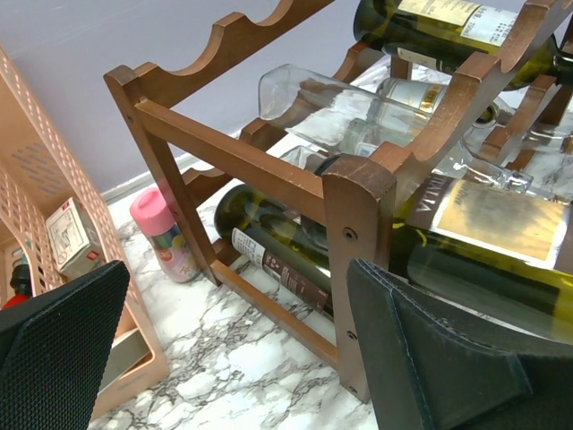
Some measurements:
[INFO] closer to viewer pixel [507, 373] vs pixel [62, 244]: Pixel [507, 373]
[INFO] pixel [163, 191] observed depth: 36.0 cm
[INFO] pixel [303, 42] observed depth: 65.1 cm
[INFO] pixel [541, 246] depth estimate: 20.9 cm
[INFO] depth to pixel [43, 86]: 47.5 cm
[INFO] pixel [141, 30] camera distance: 50.2 cm
